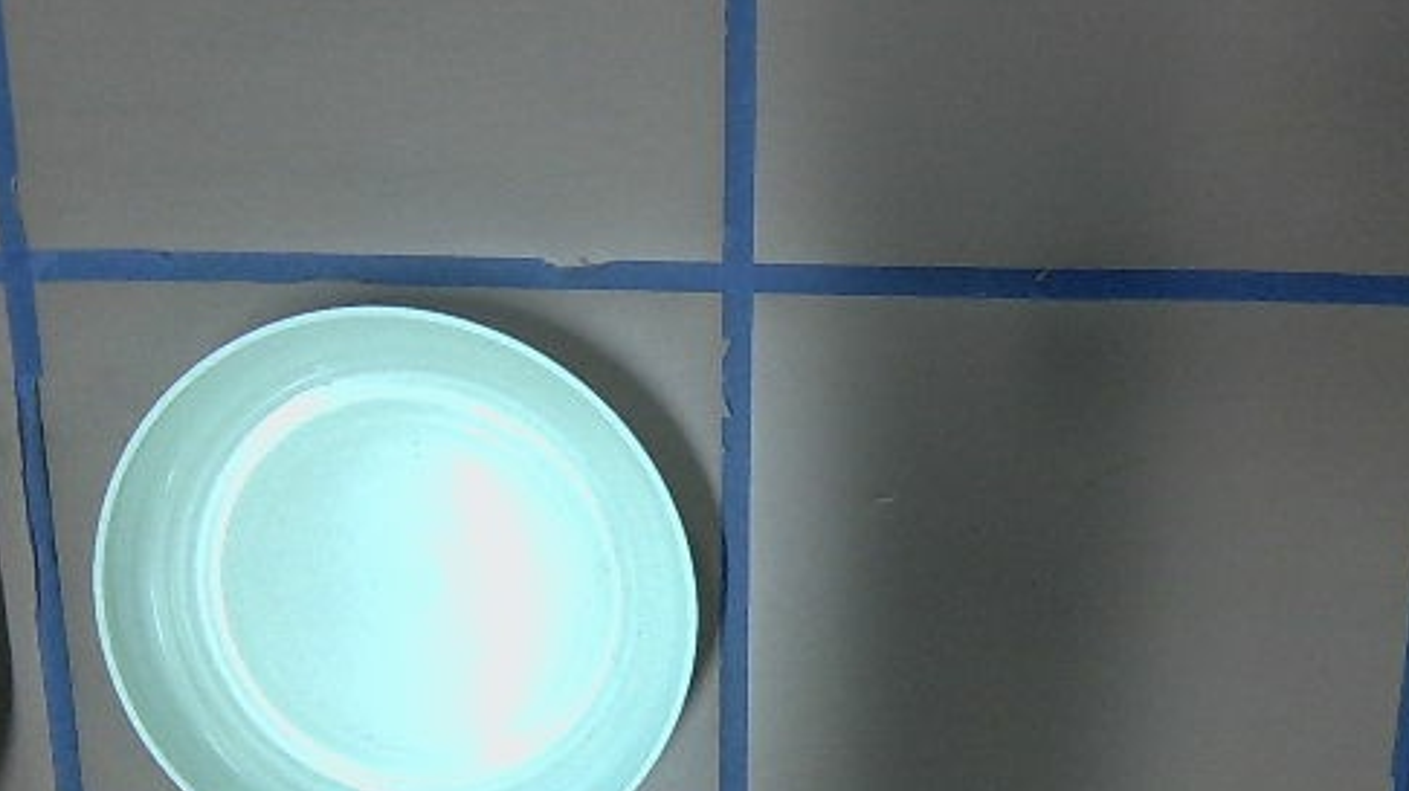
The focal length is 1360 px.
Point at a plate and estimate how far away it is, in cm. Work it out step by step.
Pixel: (395, 575)
Edges: (109, 662), (678, 524)
Span in pixels = √((678 − 109)² + (662 − 524)²) = 585 px
Real span ≈ 19.7 cm
Depth = focal length × real span ÷ span in pixels = 1360 × 19.7 ÷ 585 = 45.8 cm
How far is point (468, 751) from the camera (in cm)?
47.6
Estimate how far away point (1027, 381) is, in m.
0.450
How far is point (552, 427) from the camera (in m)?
0.446
